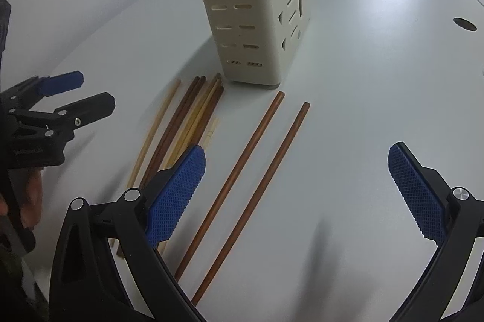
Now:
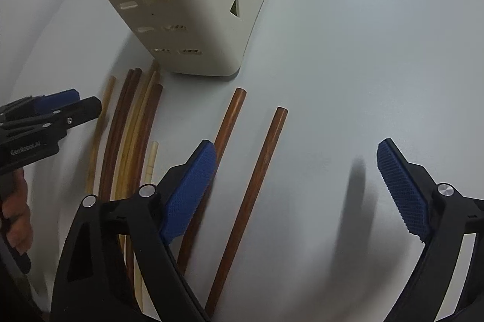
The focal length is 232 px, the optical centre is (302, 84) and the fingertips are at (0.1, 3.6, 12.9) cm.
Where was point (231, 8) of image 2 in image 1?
[282, 44]
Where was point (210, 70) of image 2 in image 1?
[263, 80]
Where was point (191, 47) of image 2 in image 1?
[255, 61]
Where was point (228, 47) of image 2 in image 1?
[278, 66]
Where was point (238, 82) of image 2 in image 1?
[279, 89]
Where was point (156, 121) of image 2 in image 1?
[216, 110]
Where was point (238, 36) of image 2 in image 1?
[283, 62]
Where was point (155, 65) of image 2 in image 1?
[218, 76]
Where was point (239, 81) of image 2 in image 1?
[279, 89]
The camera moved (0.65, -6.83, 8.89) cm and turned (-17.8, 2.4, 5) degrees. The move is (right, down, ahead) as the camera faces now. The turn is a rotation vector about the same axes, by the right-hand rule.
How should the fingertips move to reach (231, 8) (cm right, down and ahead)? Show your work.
Match in image 1: (282, 44)
Lens distortion: too large to triangulate
Depth ≈ 14.5 cm
Right of the camera ≈ -4.8 cm
Down from the camera ≈ -5.2 cm
Offset = (right, down, depth) - fingertips = (-4.8, -5.2, 14.5) - (0.1, 3.6, 12.9) = (-4.9, -8.8, 1.6) cm
Between the fingers? no
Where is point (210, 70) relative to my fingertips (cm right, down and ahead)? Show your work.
Match in image 1: (263, 80)
Lens distortion: small
Corrected for the turn = (263, 80) rotated by (17.8, -2.4, -5) degrees = (247, 9)
Disparity in y = 9 - 70 = -61 px
Pixels from centre = 9 - 84 = -75 px
Depth = (focal length · move down - pixels from centre · move ahead) / disparity = (232 · (-6.83) - (-75) · 8.89) / (-61) = (-1584.56 - (-666.75)) / (-61) = -917.81 / (-61) = 15.0 cm
Right of the camera ≈ -6.3 cm
Down from the camera ≈ -1.0 cm
Offset = (right, down, depth) - fingertips = (-6.3, -1.0, 15.0) - (0.1, 3.6, 12.9) = (-6.4, -4.6, 2.1) cm
Between the fingers? no
